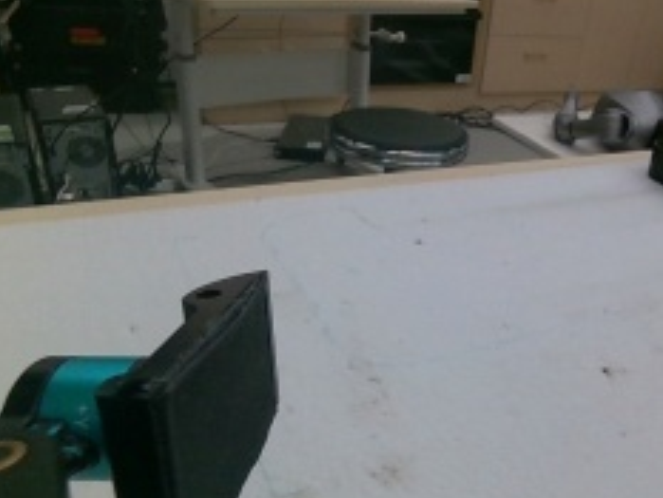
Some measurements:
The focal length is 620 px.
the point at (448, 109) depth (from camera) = 295 centimeters
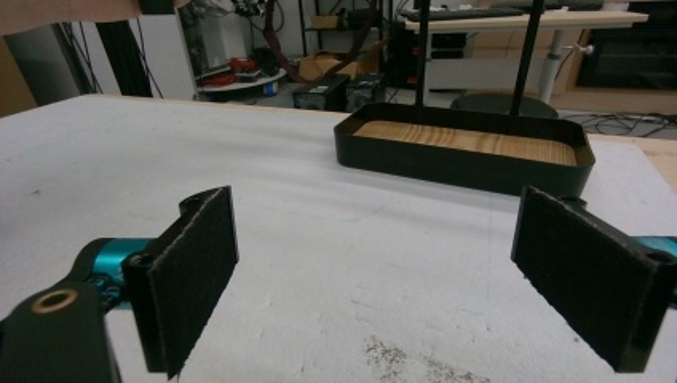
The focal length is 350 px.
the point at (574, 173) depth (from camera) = 23 centimeters
